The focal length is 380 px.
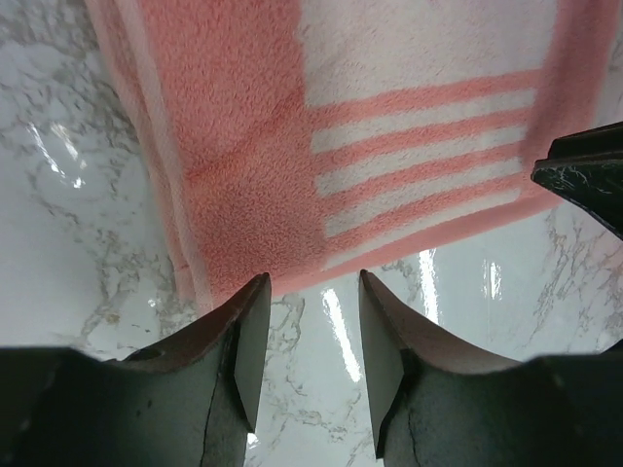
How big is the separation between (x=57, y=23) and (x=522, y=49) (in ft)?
0.642

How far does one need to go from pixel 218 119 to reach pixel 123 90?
0.106 ft

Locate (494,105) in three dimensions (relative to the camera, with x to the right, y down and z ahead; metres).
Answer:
(0.089, -0.066, 0.192)

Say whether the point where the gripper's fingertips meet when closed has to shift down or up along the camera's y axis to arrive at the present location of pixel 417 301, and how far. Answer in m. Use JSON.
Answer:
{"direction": "down", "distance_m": 0.022}

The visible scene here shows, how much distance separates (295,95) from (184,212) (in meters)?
0.063

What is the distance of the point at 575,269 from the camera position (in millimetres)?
305

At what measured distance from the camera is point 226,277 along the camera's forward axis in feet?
0.554

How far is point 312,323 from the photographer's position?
0.207m

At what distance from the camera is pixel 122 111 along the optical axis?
0.130 m

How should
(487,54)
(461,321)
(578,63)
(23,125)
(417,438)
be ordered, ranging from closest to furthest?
(417,438) → (23,125) → (487,54) → (578,63) → (461,321)

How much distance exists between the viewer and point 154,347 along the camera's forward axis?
7.9 cm

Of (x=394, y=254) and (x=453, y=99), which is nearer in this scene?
(x=453, y=99)

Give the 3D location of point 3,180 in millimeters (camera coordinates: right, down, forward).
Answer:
(-103, -18, 123)

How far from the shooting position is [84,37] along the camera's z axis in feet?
0.385

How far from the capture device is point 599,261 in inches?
12.47

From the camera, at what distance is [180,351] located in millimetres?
76

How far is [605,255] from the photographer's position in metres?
0.318

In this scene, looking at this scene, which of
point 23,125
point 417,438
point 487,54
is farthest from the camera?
point 487,54

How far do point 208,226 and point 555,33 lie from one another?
0.642 ft

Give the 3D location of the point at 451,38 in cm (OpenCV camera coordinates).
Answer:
(5.9, -8.6, 16.6)

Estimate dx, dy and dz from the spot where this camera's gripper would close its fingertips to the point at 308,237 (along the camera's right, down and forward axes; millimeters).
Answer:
(-2, -17, 26)

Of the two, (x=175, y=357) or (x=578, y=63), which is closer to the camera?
(x=175, y=357)

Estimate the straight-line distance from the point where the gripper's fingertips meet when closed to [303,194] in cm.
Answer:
4.0

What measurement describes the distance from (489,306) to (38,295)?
26.6 centimetres

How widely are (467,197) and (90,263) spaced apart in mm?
184

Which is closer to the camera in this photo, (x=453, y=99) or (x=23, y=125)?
(x=23, y=125)

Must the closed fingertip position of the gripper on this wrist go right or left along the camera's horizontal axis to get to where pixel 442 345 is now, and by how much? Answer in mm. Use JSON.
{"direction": "right", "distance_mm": 28}
